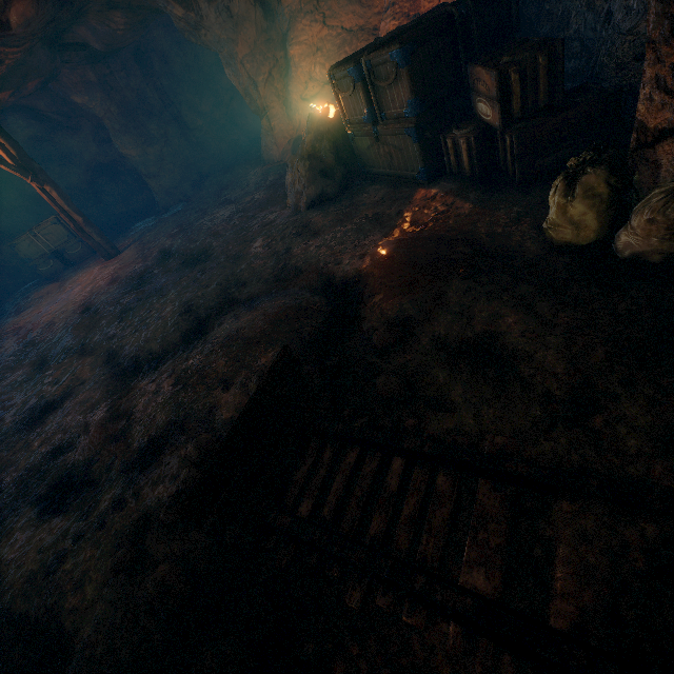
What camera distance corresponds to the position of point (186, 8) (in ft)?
27.8

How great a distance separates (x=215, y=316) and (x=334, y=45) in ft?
26.2

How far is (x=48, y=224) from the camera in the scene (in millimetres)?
12523

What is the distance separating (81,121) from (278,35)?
30.3 feet

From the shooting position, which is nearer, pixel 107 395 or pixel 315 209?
pixel 107 395

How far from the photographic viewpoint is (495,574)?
1.67 m

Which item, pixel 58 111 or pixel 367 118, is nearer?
pixel 367 118

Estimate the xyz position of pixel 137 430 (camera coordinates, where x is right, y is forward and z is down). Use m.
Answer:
(-2.15, 3.64, 1.01)

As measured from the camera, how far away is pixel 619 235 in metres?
2.68

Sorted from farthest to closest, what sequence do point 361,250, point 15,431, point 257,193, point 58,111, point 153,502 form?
point 58,111 > point 257,193 > point 15,431 > point 361,250 > point 153,502

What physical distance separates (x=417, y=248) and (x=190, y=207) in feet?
36.6

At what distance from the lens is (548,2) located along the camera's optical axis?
5312mm

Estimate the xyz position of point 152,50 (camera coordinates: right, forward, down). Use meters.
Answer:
(-6.95, 12.67, -10.79)

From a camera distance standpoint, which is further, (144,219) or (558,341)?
(144,219)

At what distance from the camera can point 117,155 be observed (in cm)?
1441

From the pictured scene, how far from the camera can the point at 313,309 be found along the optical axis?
403 centimetres

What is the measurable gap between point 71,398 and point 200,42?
10343 millimetres

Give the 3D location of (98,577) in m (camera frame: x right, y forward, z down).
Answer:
(-1.79, 2.54, 1.81)

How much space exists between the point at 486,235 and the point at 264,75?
30.4 ft

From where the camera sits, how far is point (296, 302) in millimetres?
4250

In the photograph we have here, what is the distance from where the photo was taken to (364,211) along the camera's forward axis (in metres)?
5.51

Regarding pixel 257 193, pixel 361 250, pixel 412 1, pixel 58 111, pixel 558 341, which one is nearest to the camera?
pixel 558 341

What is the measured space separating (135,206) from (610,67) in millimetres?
17369
